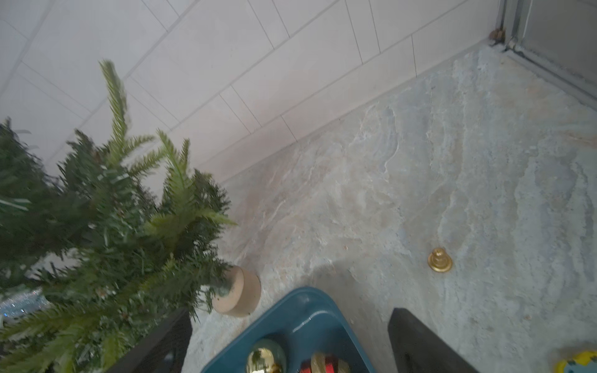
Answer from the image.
Q1. i need the depth for the loose gold cap near <439, 259>
A1. 253 millimeters

Q2. Depth of the gold ball near <265, 357> from the viewer?
A2. 281 millimeters

Q3. Distance of the point at <193, 75> from the lens?
A3. 455 millimeters

